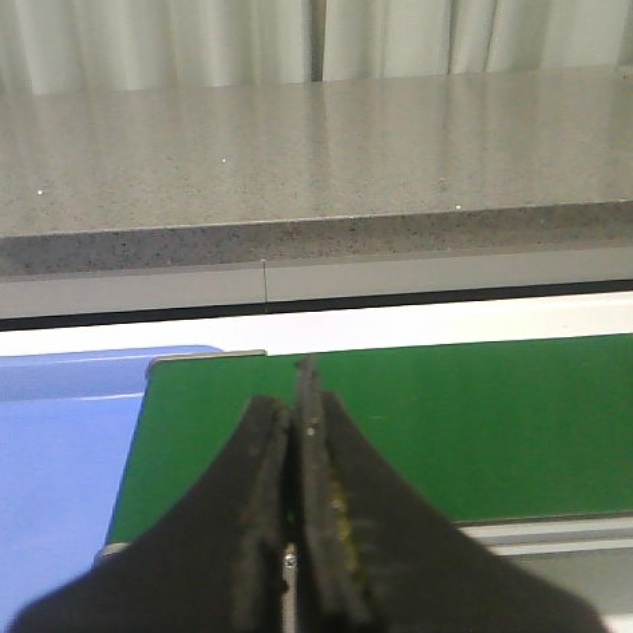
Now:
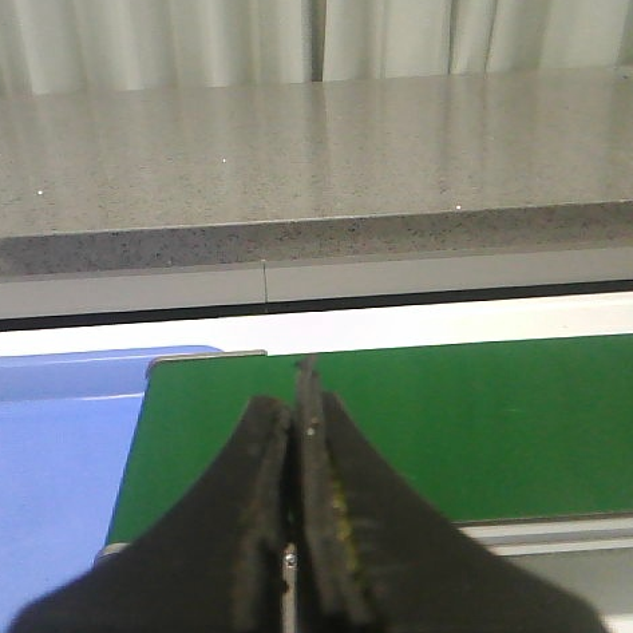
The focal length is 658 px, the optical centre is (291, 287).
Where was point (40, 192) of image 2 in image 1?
[40, 191]
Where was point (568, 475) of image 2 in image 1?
[568, 475]
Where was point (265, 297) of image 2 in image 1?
[265, 297]
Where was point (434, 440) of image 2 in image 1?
[434, 440]
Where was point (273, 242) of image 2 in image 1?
[273, 242]
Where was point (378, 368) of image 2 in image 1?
[378, 368]
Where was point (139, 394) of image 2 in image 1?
[139, 393]
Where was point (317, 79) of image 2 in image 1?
[317, 79]
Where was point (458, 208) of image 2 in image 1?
[458, 207]
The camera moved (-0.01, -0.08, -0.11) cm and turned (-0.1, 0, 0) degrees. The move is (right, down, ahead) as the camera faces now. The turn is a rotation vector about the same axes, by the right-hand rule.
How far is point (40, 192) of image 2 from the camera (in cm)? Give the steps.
In image 1: (40, 191)
Lens distortion: small
With the camera's turn undone = (40, 191) rotated by (0.1, 0, 0) degrees = (40, 190)
Shift in y = 190 - 192 = -2 px, too small to triangulate
Depth ~ 65.8 cm
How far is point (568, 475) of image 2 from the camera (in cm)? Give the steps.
In image 1: (568, 475)
Lens distortion: small
With the camera's turn undone = (568, 475) rotated by (0.1, 0, 0) degrees = (568, 474)
Shift in y = 474 - 475 = -1 px, too small to triangulate
Depth ~ 33.3 cm
